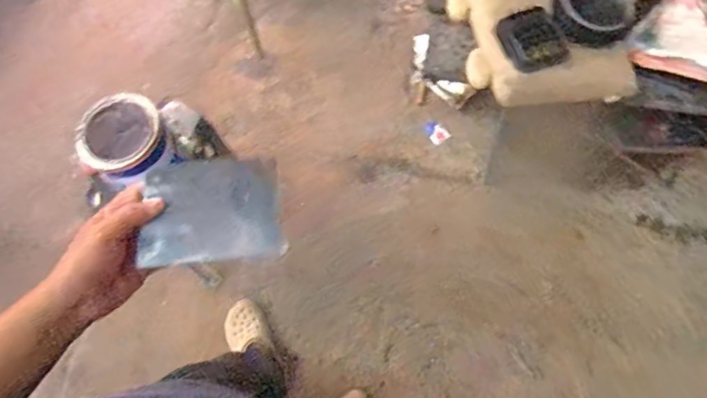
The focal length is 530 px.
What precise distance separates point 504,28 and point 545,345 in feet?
2.66

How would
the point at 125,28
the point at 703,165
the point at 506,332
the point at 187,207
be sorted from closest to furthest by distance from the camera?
the point at 187,207 < the point at 506,332 < the point at 703,165 < the point at 125,28

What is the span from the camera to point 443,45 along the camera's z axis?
1339mm

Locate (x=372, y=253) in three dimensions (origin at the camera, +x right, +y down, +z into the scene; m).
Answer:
(0.059, 0.169, 1.623)

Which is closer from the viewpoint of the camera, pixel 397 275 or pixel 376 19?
pixel 397 275

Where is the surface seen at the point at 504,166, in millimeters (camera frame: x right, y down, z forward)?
(469, -101, 1642)

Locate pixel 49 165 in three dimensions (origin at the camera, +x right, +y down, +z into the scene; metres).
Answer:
(-1.084, -0.121, 1.881)

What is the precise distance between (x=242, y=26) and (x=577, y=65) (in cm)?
122.3

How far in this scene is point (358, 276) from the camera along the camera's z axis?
1610 mm

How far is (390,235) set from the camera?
1.63 m

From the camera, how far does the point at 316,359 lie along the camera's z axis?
1533 millimetres

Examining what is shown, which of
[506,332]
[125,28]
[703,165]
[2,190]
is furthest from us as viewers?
[125,28]

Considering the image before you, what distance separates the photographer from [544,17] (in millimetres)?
1175

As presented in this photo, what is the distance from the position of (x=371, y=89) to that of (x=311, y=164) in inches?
13.34

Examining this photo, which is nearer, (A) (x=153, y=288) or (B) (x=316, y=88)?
(A) (x=153, y=288)

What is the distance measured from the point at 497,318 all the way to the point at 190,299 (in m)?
0.88

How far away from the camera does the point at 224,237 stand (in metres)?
0.51

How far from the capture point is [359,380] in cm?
151.3

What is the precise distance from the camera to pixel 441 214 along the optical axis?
5.330 ft

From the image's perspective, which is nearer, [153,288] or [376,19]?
[153,288]

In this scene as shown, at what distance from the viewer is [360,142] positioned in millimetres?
1758

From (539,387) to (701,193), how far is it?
2.582 feet

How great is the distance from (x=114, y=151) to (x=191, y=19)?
989 mm
